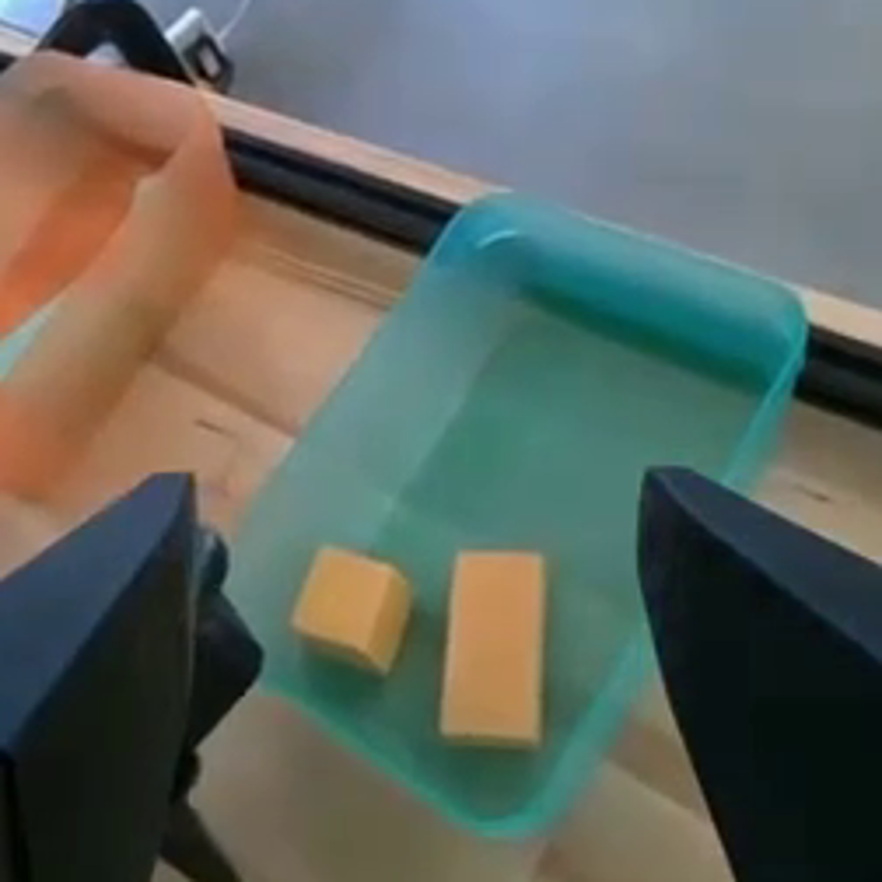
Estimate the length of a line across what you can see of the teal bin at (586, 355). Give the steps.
Real size ≈ 19.9 cm
Opposite edges: (360, 751), (647, 238)
Size in the image = √((647 - 360)² + (751 - 238)²) = 588 px
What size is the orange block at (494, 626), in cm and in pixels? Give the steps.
Real size ≈ 6.3 cm
Opposite edges: (490, 742), (498, 550)
Size in the image = √((498 - 490)² + (742 - 550)²) = 192 px
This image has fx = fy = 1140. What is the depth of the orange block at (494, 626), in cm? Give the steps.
Depth = focal length × real size / size in the image = 1140 × 6.3 / 192 = 37.4 cm
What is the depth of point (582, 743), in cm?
33.4
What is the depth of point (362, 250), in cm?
50.3
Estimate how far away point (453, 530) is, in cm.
41.7
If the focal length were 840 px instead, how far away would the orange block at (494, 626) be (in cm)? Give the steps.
Depth = focal length × real size / size in the image = 840 × 6.3 / 192 = 27.6 cm
